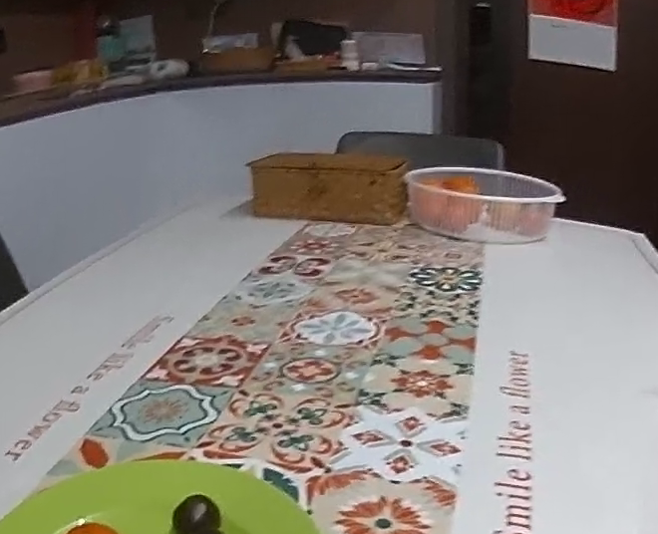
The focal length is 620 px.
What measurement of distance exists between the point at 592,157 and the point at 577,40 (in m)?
0.46

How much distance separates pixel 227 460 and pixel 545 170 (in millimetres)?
2128

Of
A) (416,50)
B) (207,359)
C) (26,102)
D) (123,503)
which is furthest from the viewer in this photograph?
(416,50)

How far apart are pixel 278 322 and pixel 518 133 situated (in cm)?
188.6

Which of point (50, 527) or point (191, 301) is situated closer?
point (50, 527)

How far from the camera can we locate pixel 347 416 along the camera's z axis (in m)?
0.47

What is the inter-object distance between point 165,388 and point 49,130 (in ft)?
3.97

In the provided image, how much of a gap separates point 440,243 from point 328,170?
0.23 m

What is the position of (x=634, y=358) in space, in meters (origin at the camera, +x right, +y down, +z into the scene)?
(0.313, 0.075, 0.572)

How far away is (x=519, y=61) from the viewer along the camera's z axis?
2168 mm

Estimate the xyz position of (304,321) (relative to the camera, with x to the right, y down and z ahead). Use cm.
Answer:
(-2.6, 5.7, 64.6)

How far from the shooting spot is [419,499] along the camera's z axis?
0.37 m

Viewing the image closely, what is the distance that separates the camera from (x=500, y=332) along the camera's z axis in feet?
2.03

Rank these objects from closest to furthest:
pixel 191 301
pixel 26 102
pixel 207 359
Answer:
pixel 207 359 → pixel 191 301 → pixel 26 102

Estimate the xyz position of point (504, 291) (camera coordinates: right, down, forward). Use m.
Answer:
(0.213, 0.023, 0.730)

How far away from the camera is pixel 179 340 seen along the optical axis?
611 mm

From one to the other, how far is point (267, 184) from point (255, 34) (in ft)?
4.43

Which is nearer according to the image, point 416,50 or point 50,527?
point 50,527

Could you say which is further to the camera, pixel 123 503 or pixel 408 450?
pixel 408 450

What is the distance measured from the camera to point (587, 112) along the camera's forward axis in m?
2.15

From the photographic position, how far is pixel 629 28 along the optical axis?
2008 mm

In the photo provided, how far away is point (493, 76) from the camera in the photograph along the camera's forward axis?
221.2cm

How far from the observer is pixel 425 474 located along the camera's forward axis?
397 millimetres
